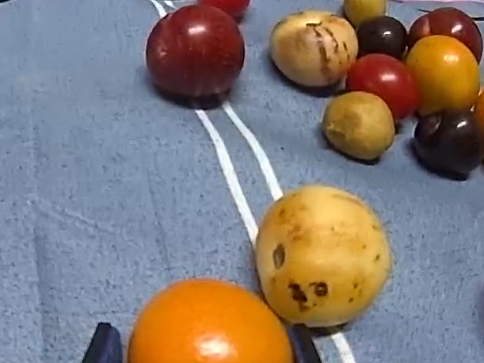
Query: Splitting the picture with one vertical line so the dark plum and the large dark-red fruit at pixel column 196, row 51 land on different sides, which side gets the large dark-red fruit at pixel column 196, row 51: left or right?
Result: Left.
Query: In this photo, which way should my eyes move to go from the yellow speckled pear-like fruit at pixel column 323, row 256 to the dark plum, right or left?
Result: Right.
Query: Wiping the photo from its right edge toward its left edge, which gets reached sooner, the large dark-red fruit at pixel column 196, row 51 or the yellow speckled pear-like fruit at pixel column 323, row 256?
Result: The yellow speckled pear-like fruit.
